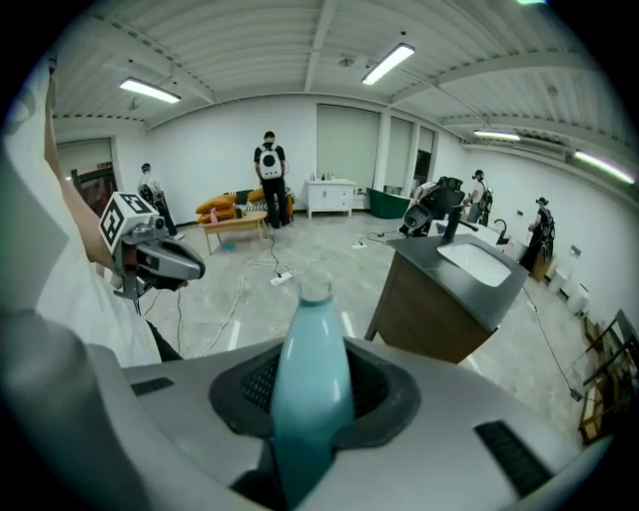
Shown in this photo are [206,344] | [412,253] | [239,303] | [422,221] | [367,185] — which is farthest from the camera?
[367,185]

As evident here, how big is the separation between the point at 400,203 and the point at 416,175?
151.6cm

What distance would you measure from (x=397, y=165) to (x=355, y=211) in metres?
1.753

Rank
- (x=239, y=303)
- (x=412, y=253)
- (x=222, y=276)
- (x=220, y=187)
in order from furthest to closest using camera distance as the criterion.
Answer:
(x=220, y=187) → (x=222, y=276) → (x=239, y=303) → (x=412, y=253)

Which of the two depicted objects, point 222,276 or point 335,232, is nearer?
point 222,276

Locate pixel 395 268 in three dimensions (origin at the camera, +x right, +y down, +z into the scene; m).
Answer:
(0.340, 0.031, 0.625)

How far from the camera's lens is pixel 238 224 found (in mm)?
1824

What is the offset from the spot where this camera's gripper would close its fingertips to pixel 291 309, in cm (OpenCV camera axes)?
(-22.4, 34.5, 110.4)

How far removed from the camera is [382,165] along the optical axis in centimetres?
323.1

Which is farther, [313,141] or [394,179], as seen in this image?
[394,179]

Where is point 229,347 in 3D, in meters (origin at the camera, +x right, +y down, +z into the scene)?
(-0.634, 0.607, 0.892)

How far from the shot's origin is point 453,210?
0.566 m

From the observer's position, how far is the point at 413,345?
552 mm

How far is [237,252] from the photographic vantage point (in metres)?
2.006

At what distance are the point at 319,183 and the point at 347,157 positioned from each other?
111.5 cm

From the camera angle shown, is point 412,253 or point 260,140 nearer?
point 412,253

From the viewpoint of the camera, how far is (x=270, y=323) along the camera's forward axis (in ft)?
3.570

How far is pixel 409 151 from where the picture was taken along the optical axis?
317.3 cm

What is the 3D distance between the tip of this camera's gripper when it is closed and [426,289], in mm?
541

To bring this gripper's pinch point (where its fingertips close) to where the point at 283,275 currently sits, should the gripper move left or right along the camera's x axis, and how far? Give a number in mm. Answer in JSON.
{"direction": "left", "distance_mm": 367}

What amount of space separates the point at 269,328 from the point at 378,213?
3337 millimetres

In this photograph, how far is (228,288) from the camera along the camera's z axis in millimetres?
1387

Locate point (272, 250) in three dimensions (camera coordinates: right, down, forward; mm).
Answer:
(-652, -165, 2047)

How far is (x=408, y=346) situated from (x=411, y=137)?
4.855 meters

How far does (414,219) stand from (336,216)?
174.1 centimetres

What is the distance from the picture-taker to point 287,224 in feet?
9.570

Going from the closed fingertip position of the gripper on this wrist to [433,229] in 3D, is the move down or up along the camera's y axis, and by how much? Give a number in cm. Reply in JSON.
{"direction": "up", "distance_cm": 46.3}
